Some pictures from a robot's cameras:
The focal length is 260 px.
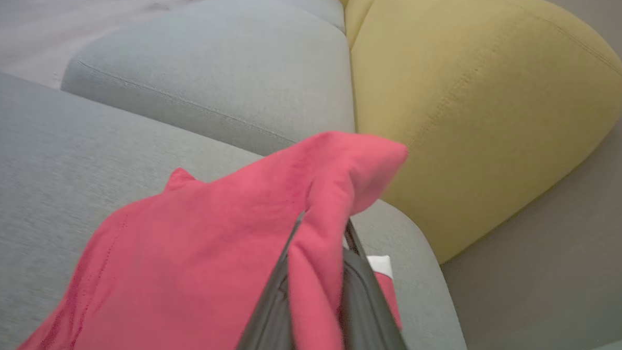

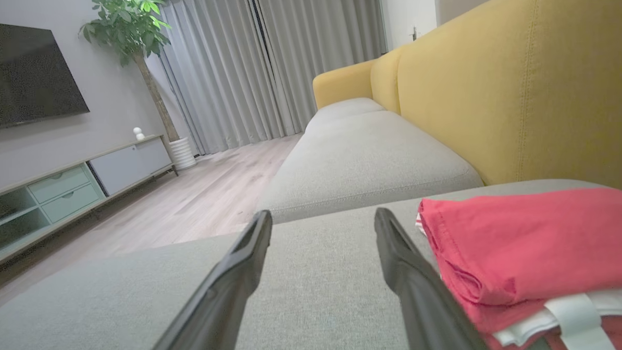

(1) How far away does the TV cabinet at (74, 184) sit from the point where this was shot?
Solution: roughly 1864 mm
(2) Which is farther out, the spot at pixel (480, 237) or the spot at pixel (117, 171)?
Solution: the spot at pixel (117, 171)
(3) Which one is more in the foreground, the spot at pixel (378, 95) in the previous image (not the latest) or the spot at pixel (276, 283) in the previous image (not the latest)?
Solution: the spot at pixel (276, 283) in the previous image (not the latest)
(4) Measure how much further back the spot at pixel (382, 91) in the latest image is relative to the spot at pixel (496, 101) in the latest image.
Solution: roughly 1443 mm
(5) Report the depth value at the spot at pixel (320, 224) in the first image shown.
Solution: roughly 79 mm
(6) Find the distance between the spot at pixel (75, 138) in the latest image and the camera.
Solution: roughly 2262 mm
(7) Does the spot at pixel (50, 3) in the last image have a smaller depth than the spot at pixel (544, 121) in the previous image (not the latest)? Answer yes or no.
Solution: no
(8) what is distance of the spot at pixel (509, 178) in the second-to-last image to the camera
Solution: roughly 416 mm
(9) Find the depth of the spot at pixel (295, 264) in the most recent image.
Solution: roughly 307 mm
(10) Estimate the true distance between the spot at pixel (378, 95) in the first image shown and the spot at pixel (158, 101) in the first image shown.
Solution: roughly 445 mm
